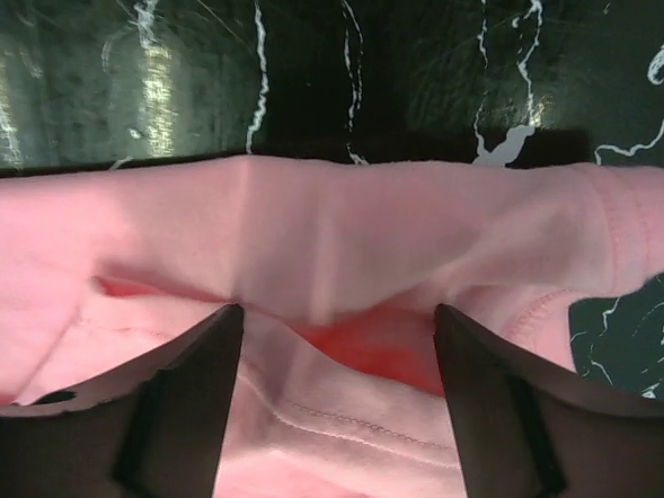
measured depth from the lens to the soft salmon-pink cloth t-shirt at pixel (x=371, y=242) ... 12.5 cm
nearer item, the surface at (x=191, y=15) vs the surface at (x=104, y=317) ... the surface at (x=191, y=15)
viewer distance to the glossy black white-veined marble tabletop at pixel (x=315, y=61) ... 11.6 cm
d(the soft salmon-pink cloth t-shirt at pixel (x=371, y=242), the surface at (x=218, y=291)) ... 5.1 cm
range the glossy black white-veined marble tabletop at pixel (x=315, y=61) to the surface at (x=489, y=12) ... 4.5 cm
